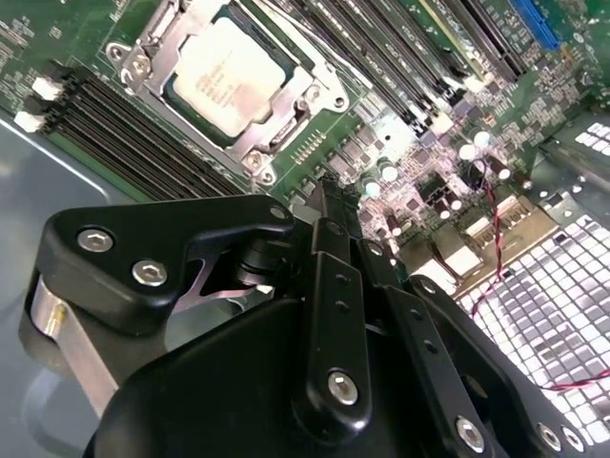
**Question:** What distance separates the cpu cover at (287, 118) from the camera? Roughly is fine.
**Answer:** It's 7 in away.

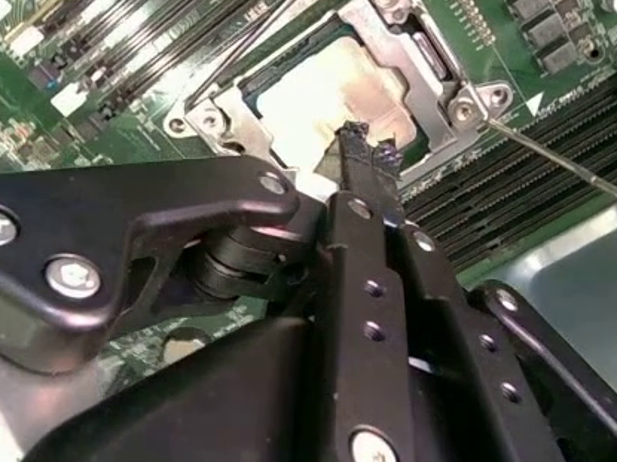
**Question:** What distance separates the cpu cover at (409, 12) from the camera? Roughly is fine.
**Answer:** It's 7 in away.

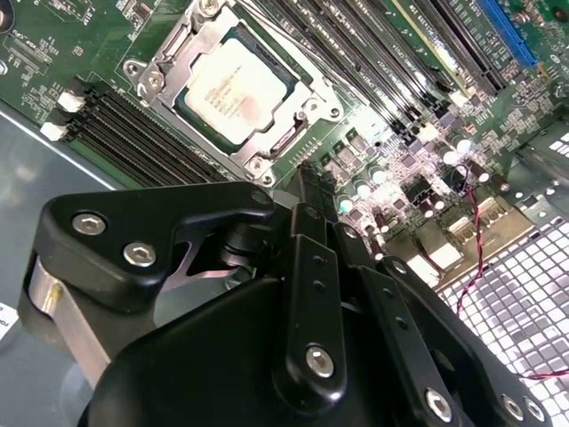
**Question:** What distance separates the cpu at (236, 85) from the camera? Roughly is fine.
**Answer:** It's 7 in away.

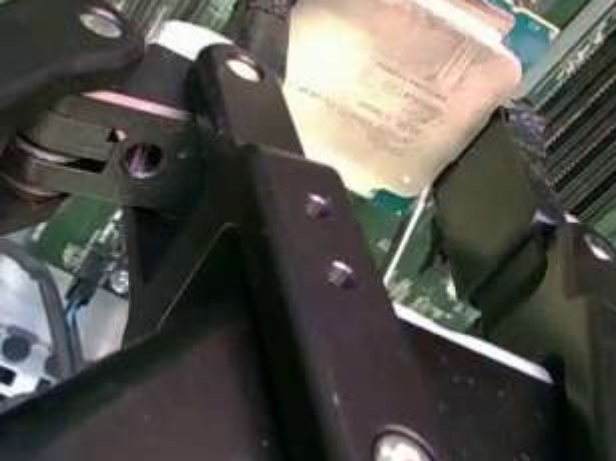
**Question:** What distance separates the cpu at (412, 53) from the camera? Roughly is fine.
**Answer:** It's 5 in away.

